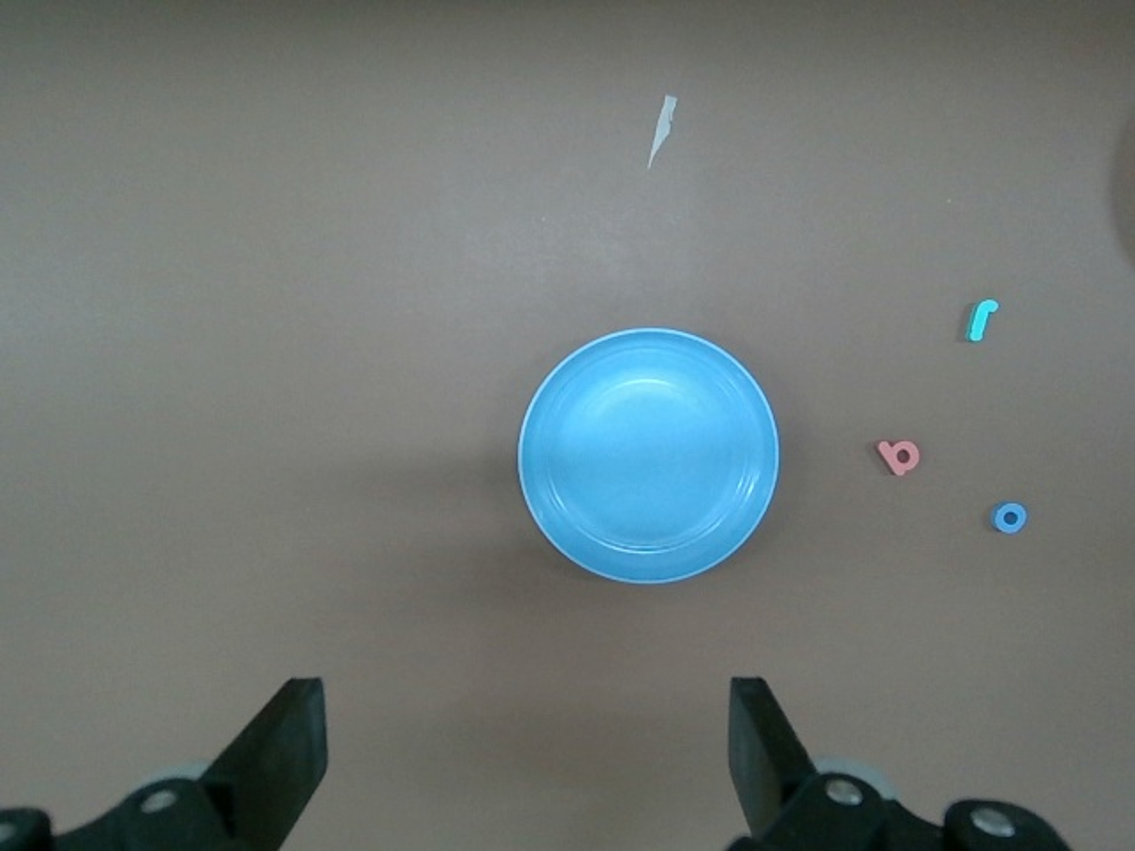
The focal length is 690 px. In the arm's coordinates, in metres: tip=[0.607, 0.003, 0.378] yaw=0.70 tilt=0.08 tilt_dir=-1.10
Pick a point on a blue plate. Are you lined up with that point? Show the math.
Blue plate: at (648, 456)
Going straight down, the gripper lands at: (569, 431)
Error right in the image: about 0.062 m
Error up in the image: about -0.021 m
Image right, in the arm's axes = (cos(yaw), sin(yaw)) = (cos(0.70), sin(0.70)) = (0.765, 0.644)
Image up, in the arm's axes = (-sin(yaw), cos(yaw)) = (-0.644, 0.765)
Move = error right * image right + error up * image up = 0.062 * (0.765, 0.644) + (-0.021) * (-0.644, 0.765) = (0.061, 0.024) m
Target = tip + move = (0.607, 0.003) + (0.061, 0.024) = (0.668, 0.027) m
Distance to move = sqrt(0.061^2 + 0.024^2) = 0.066 m
Lined up (within 0.02 m)? 0.066 >= 0.02, so no
